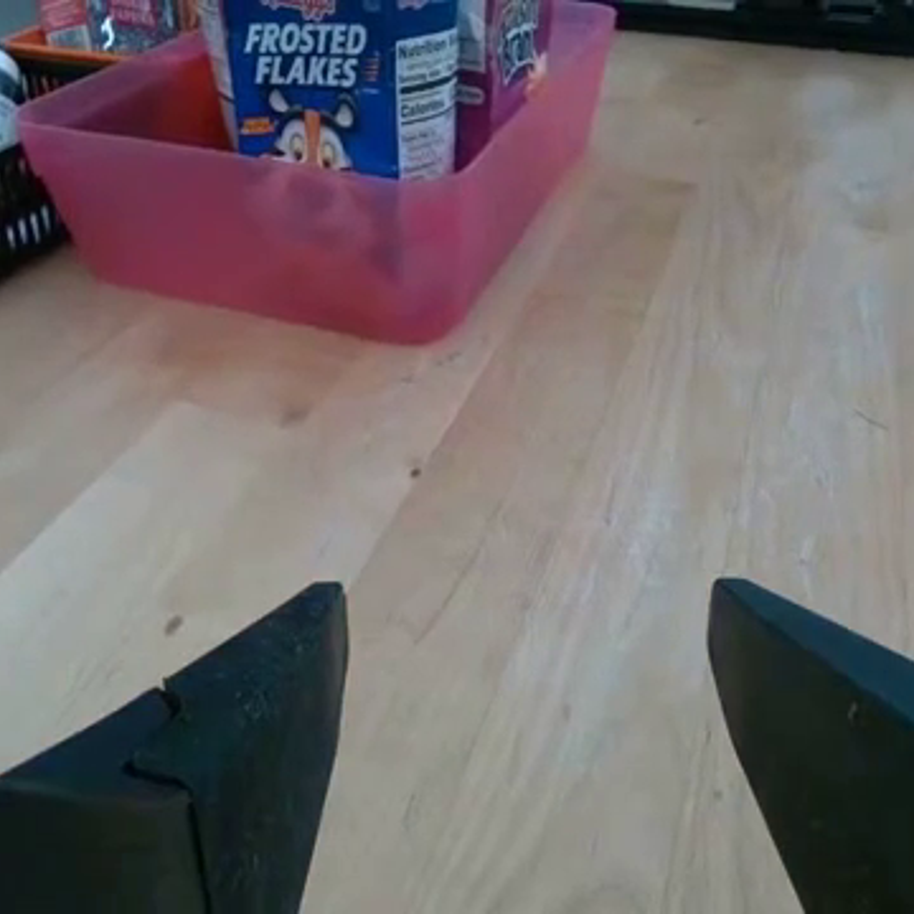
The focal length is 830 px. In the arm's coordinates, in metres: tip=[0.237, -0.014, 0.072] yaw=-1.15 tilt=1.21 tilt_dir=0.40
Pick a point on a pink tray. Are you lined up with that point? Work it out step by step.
Pink tray: at (359, 255)
Where the gripper would land if lowered vertically: (479, 881)
Error right in the image: about -0.039 m
Error up in the image: about 0.194 m
Image right, in the arm's axes = (cos(yaw), sin(yaw)) = (cos(-1.15), sin(-1.15)) = (0.408, -0.913)
Image up, in the arm's axes = (-sin(yaw), cos(yaw)) = (0.913, 0.408)
Move = error right * image right + error up * image up = -0.039 * (0.408, -0.913) + 0.194 * (0.913, 0.408) = (0.161, 0.115) m
Goal = tip + move = (0.237, -0.014) + (0.161, 0.115) = (0.398, 0.101) m
Length of the move = sqrt(0.161^2 + 0.115^2) = 0.198 m
Lined up (within 0.02 m)? 0.198 >= 0.02, so no
